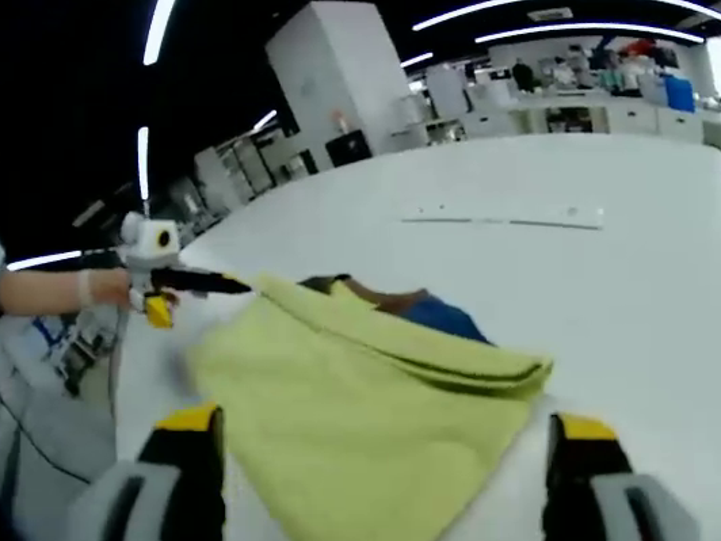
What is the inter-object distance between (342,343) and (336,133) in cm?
295.6

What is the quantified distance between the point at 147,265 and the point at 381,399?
0.337 m

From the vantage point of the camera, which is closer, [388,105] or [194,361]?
[194,361]

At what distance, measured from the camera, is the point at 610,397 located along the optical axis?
104mm

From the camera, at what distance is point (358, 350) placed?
219 millimetres

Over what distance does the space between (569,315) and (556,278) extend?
4.7cm

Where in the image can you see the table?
[666, 285]

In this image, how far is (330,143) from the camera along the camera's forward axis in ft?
8.582

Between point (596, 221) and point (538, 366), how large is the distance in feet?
0.756

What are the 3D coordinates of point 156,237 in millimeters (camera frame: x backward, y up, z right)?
(-304, 45, -270)

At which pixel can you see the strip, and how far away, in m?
[504,217], 0.325 m

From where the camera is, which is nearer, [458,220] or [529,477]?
[529,477]

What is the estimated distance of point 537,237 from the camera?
0.264 metres

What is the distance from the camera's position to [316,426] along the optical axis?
176 mm

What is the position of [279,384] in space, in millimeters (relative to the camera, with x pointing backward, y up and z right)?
(-225, -97, -71)

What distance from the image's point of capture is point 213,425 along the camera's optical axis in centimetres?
8.5

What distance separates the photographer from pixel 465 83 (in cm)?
185.8

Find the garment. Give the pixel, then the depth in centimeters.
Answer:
(354, 407), 18.0 centimeters

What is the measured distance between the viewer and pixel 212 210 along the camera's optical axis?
18.066 feet

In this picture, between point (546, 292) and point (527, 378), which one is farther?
point (546, 292)
